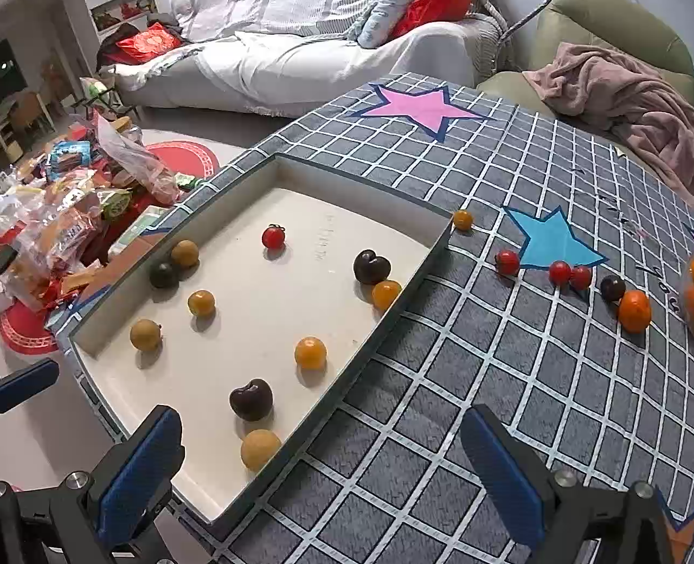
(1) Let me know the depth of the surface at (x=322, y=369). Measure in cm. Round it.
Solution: Roughly 23 cm from the viewpoint.
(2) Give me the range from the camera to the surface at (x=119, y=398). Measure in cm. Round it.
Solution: The depth is 21 cm.
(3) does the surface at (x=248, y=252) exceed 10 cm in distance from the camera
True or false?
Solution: True
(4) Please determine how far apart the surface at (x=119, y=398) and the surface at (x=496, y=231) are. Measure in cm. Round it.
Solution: I'd say 37 cm.
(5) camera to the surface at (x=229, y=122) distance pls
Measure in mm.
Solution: Around 1625 mm.
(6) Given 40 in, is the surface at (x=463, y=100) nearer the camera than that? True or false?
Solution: True
